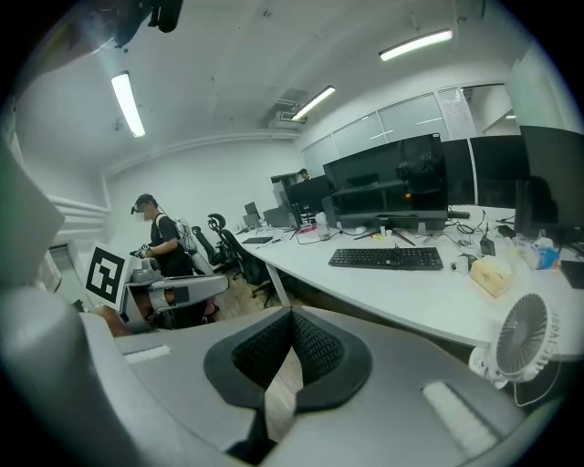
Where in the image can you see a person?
(161,240)

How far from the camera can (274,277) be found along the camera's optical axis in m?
1.068

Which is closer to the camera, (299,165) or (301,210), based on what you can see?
(301,210)

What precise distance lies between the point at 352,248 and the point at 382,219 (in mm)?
225

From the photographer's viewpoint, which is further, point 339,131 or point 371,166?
point 339,131

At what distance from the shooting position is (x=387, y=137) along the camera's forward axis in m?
2.053

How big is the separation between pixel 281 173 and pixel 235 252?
3142mm

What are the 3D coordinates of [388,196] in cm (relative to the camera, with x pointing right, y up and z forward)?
(46.7, 19.4, 57.7)

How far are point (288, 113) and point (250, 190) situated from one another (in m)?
2.219

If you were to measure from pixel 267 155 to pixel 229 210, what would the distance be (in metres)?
1.891

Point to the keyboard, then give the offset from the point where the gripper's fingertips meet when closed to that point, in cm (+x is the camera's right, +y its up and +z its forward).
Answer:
[386, 259], offset (37.0, -3.6, 36.1)

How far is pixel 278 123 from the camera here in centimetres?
307.2

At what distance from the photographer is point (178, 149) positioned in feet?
7.085

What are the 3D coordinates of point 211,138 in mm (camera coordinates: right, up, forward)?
(-1787, 2174, 2400)

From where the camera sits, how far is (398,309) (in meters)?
0.284

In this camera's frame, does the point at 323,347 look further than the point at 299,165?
No

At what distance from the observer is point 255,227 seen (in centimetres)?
239.6

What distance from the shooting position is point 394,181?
20.62 inches

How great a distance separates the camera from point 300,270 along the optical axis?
644 millimetres
